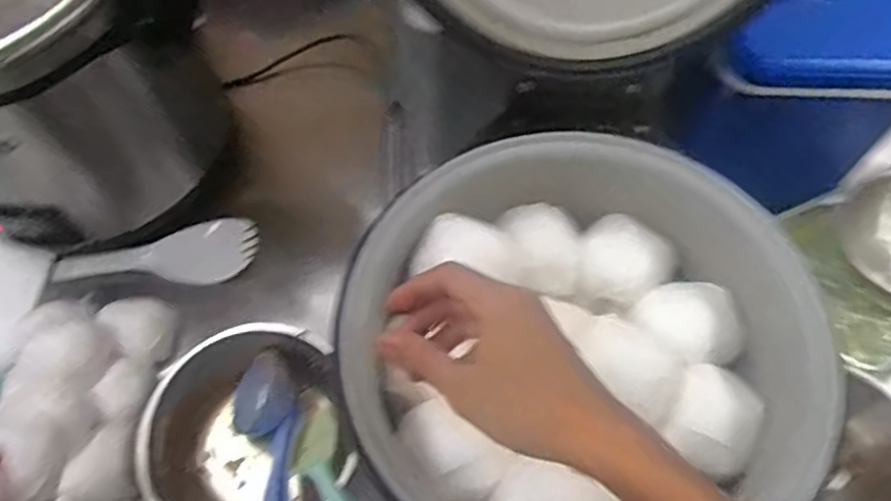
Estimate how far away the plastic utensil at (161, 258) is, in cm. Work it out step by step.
Edges: (49, 280), (258, 229)
Real span: about 28.4 cm
Span in the image = sqrt((258 - 49)^2 + (280 - 229)^2) = 215 px
Focal length: about 680 px
Depth = focal length * real span / span in the image = 680 * 28.4 / 215 = 89.8 cm
